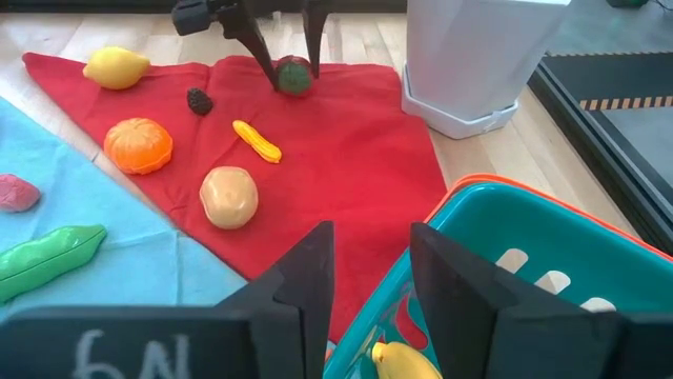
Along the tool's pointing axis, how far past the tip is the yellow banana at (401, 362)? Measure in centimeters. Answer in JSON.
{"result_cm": 5.4}
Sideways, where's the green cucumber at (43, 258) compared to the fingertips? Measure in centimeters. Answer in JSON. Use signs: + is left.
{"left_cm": 20.9}
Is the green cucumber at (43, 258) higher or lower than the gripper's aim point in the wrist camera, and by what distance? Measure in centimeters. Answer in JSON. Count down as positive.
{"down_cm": 6.9}
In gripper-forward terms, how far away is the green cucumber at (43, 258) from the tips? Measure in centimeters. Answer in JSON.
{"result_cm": 10.1}
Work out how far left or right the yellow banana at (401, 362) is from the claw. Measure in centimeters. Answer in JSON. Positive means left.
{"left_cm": -2.8}
